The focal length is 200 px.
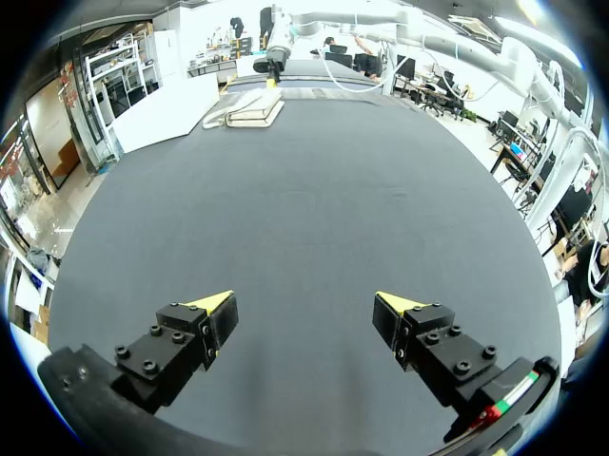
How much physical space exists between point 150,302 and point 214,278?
0.114 m

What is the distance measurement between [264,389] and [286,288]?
0.434ft

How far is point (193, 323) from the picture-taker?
0.214 ft

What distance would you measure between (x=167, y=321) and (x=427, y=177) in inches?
20.12

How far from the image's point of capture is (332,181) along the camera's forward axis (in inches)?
14.64

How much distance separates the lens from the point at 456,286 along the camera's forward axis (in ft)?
0.781

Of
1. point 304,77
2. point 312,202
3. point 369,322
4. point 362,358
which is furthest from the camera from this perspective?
point 304,77

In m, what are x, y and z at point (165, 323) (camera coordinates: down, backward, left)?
(0.043, -0.065, 0.061)

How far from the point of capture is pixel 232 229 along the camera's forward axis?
29.9 cm

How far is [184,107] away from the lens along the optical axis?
456mm

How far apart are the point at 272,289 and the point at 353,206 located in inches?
7.46

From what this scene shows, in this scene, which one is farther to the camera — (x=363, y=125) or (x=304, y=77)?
(x=304, y=77)

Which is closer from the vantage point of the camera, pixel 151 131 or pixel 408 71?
pixel 151 131

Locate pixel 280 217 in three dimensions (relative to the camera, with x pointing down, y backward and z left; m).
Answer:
(-0.015, -0.316, 0.038)

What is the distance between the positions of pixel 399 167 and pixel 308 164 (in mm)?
210

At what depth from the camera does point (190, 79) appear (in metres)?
0.611

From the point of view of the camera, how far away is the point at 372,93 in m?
0.859

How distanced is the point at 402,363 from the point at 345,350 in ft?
0.501

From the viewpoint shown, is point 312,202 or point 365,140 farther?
point 365,140

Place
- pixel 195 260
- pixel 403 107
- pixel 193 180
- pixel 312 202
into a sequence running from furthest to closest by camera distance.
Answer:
pixel 403 107
pixel 193 180
pixel 312 202
pixel 195 260

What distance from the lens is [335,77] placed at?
1091 mm

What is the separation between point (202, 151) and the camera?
44.9cm

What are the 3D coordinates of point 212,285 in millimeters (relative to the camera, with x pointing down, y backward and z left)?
(79, -241, 122)
